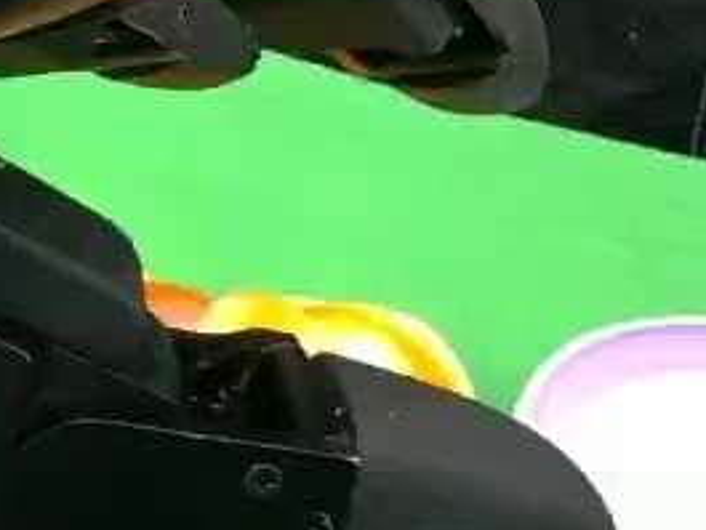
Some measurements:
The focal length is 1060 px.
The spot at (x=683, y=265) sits 411 millimeters from the camera.
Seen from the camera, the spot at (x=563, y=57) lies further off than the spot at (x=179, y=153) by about 473 millimeters.
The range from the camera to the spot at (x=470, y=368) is 310 millimeters.
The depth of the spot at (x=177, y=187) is 380 millimeters.
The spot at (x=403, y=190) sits 422 millimeters from the camera.
